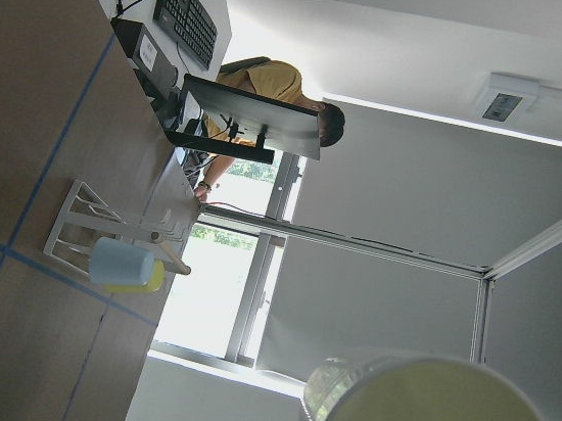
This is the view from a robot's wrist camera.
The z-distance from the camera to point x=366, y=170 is 2835 mm.
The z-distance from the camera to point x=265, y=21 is 2525 mm.
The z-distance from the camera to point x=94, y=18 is 739 mm.
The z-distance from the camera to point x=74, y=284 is 868 mm.
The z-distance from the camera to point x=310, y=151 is 1382 mm.
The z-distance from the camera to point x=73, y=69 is 715 mm.
